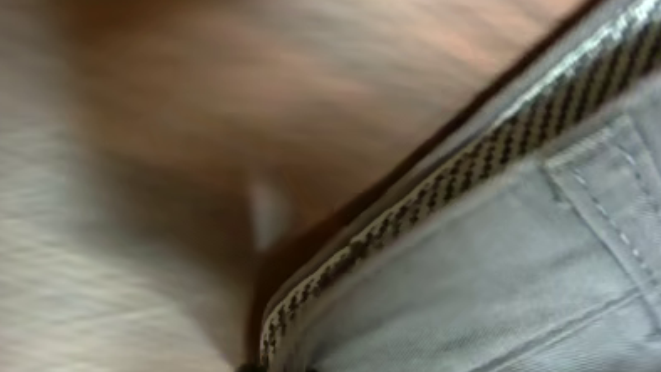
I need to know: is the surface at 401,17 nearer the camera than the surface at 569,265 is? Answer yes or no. Yes.
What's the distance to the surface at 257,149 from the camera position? 2.9in.
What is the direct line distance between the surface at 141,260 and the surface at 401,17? 2.0in.
